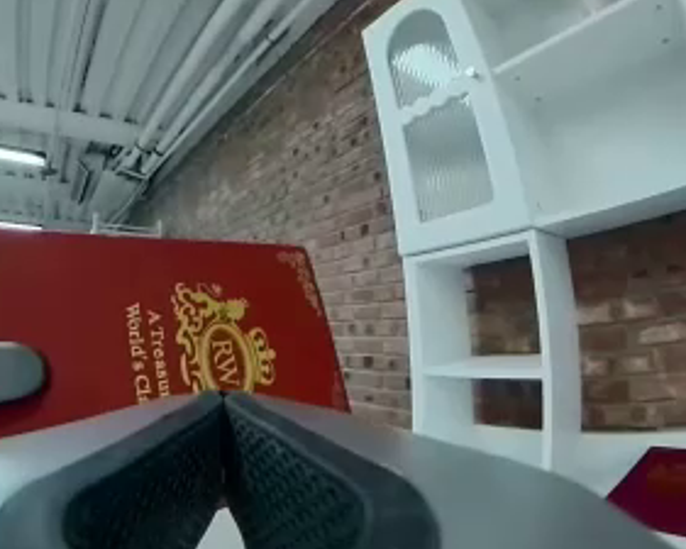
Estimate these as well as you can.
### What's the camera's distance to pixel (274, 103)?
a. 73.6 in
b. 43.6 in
a. 73.6 in

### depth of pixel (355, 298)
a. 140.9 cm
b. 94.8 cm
a. 140.9 cm

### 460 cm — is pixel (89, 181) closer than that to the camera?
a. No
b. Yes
b. Yes

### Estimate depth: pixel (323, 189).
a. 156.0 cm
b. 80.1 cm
a. 156.0 cm

